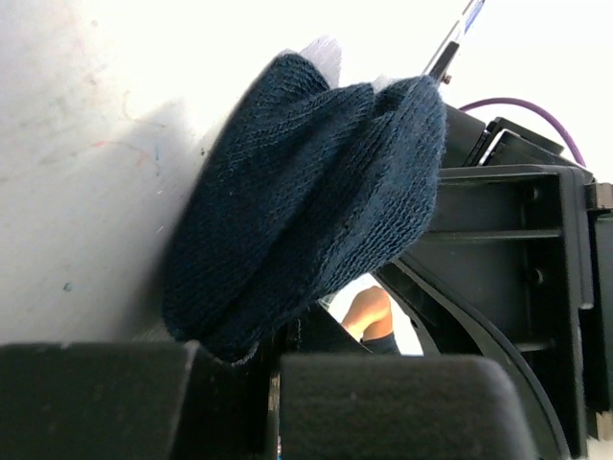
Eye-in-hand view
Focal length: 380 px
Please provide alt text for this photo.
A dark blue knitted fabric item with pale tips is seen close up beside black robotic hardware and a pale surface.
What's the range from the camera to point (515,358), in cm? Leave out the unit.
12.7
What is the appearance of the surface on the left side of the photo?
A white, marked surface
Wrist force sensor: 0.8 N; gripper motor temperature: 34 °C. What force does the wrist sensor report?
The wrist sensor reports a force of 0.8 N.
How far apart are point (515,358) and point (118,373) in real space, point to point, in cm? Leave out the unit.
13.3
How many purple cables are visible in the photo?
One purple cable is visible.
